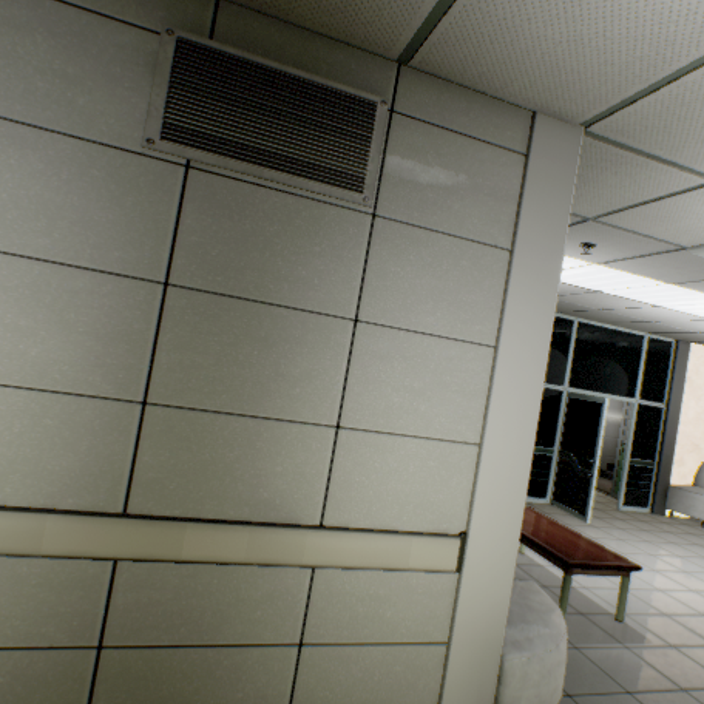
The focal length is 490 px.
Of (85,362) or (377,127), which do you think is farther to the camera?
(377,127)

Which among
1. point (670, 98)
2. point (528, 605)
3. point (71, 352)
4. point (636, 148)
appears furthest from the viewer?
point (528, 605)

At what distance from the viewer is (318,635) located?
7.34 ft

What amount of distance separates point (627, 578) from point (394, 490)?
11.2ft

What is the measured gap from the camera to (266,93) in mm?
2058

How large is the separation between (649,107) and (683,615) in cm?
489

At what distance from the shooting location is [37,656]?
1.92 m

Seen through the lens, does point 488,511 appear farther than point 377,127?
Yes

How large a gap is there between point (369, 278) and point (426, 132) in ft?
2.46

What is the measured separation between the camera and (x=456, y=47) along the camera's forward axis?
2041mm

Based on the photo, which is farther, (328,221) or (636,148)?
(636,148)

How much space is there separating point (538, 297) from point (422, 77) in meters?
1.19

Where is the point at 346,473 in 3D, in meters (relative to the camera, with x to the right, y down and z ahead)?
(-0.02, 0.55, 2.25)

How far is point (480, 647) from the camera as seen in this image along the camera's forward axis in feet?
8.03

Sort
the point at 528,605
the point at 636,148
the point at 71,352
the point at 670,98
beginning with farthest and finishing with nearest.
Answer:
the point at 528,605 → the point at 636,148 → the point at 670,98 → the point at 71,352

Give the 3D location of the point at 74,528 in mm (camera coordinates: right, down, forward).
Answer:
(-1050, 670, 1892)

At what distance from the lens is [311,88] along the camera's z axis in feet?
6.92

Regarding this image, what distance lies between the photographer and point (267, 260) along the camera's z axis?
211 centimetres

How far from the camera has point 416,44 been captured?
2087 mm

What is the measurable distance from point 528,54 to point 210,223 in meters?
1.48

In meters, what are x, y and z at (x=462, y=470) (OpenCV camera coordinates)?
(0.54, 0.58, 2.42)

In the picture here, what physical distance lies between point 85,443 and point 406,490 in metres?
1.39

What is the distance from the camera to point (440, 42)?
2.03 metres
